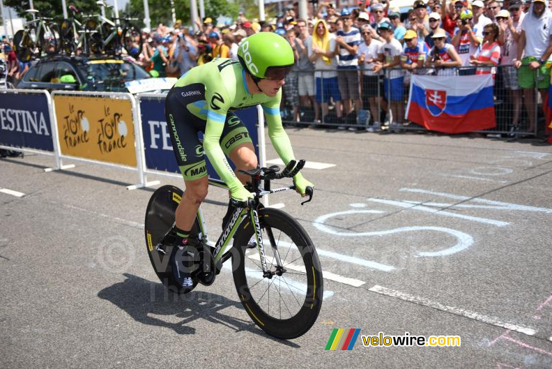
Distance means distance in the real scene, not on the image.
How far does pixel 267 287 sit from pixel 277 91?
137 centimetres

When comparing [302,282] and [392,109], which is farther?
[392,109]

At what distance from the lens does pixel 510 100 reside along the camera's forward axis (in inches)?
440

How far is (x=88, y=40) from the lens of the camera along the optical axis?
15256 millimetres

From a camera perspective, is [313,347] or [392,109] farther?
[392,109]

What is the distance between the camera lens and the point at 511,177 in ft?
27.3

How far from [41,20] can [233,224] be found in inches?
558

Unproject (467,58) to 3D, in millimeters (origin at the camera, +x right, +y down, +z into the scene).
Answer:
(3852, -2540, 12006)

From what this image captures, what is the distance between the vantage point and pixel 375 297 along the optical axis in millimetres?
4665

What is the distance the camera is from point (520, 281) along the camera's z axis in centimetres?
479

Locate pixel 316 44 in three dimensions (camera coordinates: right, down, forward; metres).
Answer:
(0.92, -3.22, 13.76)

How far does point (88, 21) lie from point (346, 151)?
8116 mm

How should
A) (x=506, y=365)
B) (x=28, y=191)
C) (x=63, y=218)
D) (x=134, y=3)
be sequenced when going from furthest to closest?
(x=134, y=3) → (x=28, y=191) → (x=63, y=218) → (x=506, y=365)

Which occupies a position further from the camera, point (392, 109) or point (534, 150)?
point (392, 109)

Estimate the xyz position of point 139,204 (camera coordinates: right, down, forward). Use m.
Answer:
(-1.86, 0.27, 8.10)

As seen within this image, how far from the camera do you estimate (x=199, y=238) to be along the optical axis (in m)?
4.57

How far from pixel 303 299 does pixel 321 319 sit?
0.55 metres

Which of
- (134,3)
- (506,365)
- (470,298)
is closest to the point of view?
(506,365)

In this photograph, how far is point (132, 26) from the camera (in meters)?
16.0

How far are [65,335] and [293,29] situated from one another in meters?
11.7

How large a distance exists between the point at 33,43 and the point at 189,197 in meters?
14.6

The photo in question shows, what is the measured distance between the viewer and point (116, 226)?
23.1 ft

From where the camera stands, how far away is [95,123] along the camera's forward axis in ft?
31.9
